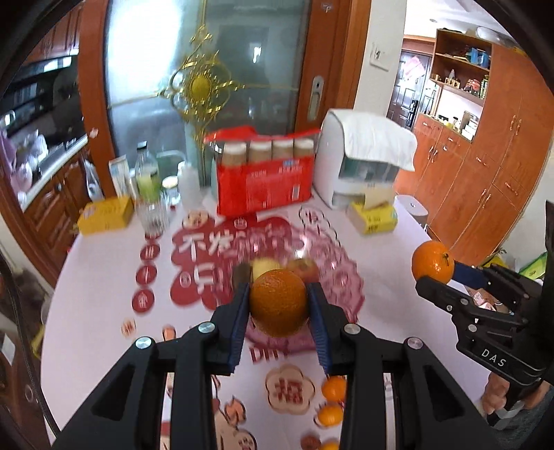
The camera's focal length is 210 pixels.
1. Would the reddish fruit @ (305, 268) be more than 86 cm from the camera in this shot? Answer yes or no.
no
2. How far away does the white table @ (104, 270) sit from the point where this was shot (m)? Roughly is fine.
Measured from the camera, the white table @ (104, 270) is 0.39 m away.
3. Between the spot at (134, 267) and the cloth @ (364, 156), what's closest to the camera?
Comparing how far the spot at (134, 267) and the cloth @ (364, 156) are from the camera, the nearer is the spot at (134, 267).
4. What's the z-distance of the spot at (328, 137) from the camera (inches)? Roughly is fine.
The z-distance from the camera to the spot at (328, 137) is 21 in.
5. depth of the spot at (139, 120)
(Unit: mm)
The spot at (139, 120) has a depth from the camera of 480 mm.
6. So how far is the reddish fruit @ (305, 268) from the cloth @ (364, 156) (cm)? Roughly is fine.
The Euclidean distance from the reddish fruit @ (305, 268) to the cloth @ (364, 156) measures 32 cm.
